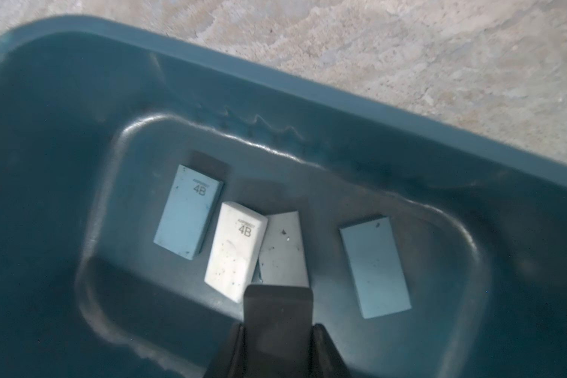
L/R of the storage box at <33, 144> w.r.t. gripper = left
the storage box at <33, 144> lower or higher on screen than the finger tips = higher
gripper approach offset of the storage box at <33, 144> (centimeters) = 5
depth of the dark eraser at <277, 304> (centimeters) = 9
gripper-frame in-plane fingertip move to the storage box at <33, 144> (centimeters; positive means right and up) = (-11, 6)
